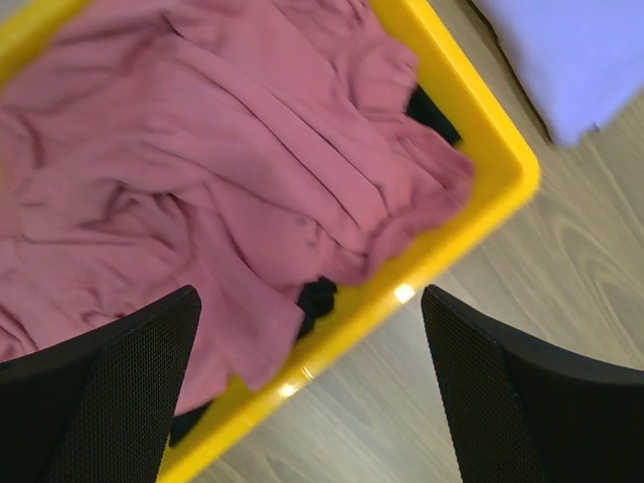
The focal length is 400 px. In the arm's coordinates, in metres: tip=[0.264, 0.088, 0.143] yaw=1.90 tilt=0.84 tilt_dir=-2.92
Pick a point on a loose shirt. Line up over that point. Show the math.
Loose shirt: at (201, 172)
Where the gripper would land: (297, 267)
Gap right in the image ~ -0.049 m
Gap up in the image ~ 0.051 m
Image right, in the arm's axes = (cos(yaw), sin(yaw)) = (cos(1.90), sin(1.90)) = (-0.323, 0.946)
Image up, in the arm's axes = (-sin(yaw), cos(yaw)) = (-0.946, -0.323)
Move = gap right * image right + gap up * image up = -0.049 * (-0.323, 0.946) + 0.051 * (-0.946, -0.323) = (-0.032, -0.063) m
Goal = tip + move = (0.264, 0.088) + (-0.032, -0.063) = (0.232, 0.025) m
Length of the move = sqrt((-0.032)**2 + (-0.063)**2) = 0.071 m
Lined up to begin with (within 0.02 m)? 0.071 >= 0.02, so no
